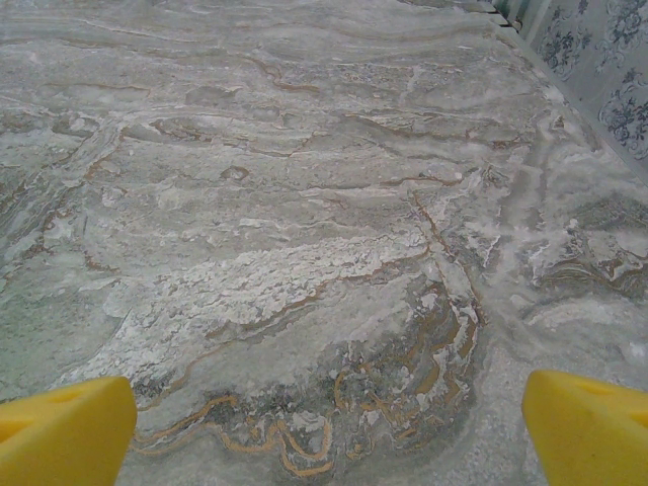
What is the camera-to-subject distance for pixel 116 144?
0.735 feet

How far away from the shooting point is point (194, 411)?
140mm

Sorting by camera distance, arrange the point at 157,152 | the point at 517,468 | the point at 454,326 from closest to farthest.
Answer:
the point at 517,468 < the point at 454,326 < the point at 157,152

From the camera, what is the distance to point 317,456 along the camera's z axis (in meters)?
0.133

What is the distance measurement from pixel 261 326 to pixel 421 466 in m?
0.077

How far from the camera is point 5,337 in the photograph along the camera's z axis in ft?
0.499

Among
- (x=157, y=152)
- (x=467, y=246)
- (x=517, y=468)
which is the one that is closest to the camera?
(x=517, y=468)

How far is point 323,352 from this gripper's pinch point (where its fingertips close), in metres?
0.063

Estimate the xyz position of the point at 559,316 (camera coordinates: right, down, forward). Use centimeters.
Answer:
(10.2, 3.2, 17.2)

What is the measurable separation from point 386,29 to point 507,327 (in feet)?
0.888

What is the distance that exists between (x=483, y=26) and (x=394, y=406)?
34.0cm

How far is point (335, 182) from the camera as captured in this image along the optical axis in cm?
21.4

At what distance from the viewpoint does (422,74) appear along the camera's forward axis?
288 millimetres

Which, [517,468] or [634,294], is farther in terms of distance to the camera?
[634,294]

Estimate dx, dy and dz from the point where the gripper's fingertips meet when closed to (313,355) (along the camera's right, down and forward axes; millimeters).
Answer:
(-6, 9, 62)

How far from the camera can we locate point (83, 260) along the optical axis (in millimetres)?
176

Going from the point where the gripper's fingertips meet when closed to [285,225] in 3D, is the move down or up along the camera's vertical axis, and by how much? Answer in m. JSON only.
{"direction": "up", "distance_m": 0.044}

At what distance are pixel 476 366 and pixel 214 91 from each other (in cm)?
22.6

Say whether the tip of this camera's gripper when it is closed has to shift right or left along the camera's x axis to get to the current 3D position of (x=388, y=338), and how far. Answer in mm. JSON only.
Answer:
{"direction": "right", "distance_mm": 25}

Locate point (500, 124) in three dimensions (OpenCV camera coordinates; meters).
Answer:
(0.114, -0.078, 0.257)

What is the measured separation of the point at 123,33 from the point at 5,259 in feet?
0.692

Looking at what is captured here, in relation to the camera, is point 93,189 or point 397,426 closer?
point 397,426

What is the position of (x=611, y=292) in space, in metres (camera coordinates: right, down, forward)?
(0.132, 0.022, 0.181)

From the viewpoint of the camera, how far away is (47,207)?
193mm

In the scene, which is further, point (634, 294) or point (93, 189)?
point (93, 189)

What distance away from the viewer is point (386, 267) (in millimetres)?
182

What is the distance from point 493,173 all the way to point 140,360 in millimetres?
202
